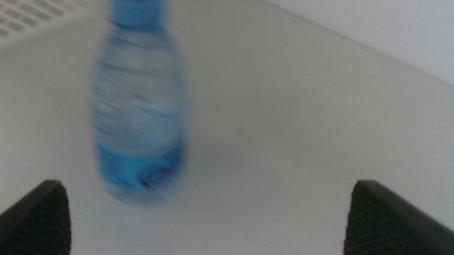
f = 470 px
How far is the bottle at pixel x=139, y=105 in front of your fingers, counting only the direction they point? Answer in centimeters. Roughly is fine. The forward distance from the fingertips along the tool axis to the bottle at pixel x=139, y=105 is 15 cm.
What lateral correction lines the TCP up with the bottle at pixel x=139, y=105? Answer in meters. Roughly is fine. Laterally, the bottle at pixel x=139, y=105 lies away from the gripper tips by 0.04 m to the left.
